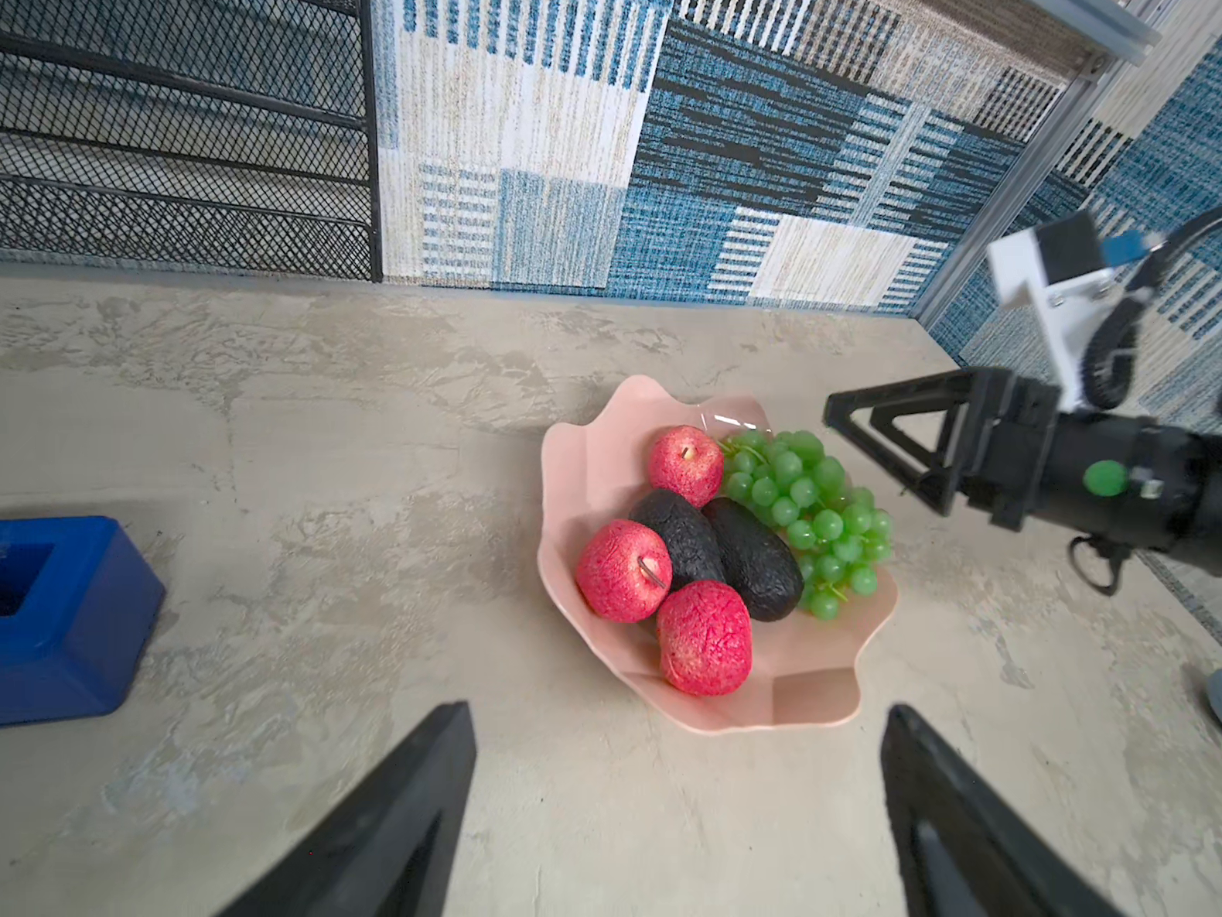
### Suppose a robot must pull the pink fruit bowl at (803,689), not push it, so it ends up further off-centre in the image. Which side of the pink fruit bowl at (803,689) should the gripper hold, left or right?
Right.

### If the pink fruit bowl at (803,689) were knocked straight sideways toward the farther of the photo's left and right edges, which edge would it head for, left or right?
Left.

